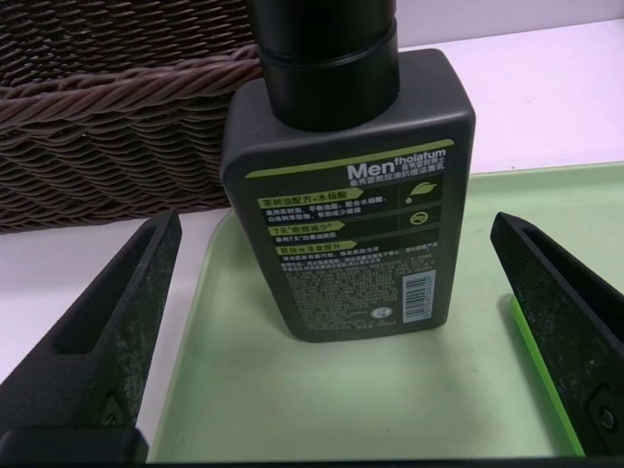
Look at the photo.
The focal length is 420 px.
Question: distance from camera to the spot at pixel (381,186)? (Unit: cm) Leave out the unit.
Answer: 10.7

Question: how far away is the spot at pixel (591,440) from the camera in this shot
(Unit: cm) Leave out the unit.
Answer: 8.2

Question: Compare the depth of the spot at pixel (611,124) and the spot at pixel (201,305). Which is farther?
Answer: spot at pixel (611,124)

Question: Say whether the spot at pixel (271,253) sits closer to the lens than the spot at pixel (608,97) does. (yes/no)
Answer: yes

